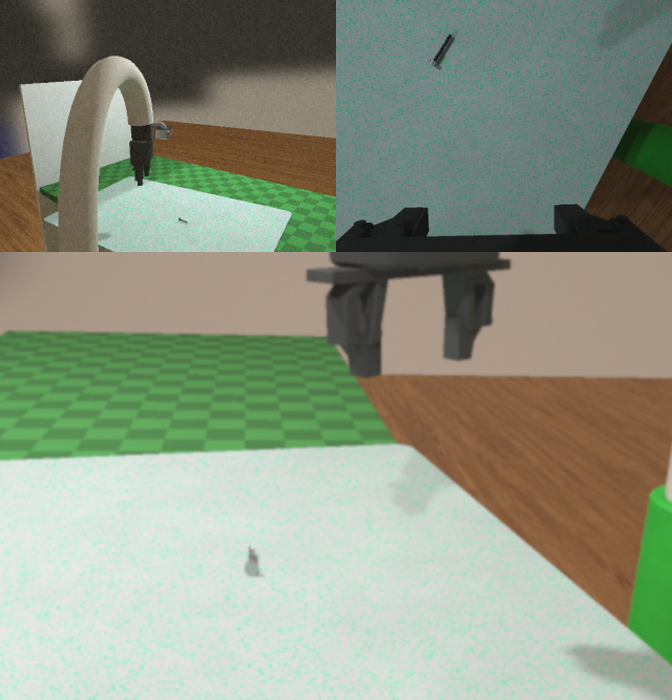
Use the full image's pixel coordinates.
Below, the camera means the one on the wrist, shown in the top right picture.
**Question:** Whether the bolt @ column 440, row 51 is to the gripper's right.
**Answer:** nope

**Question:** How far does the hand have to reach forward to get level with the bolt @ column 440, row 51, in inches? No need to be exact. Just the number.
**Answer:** 5

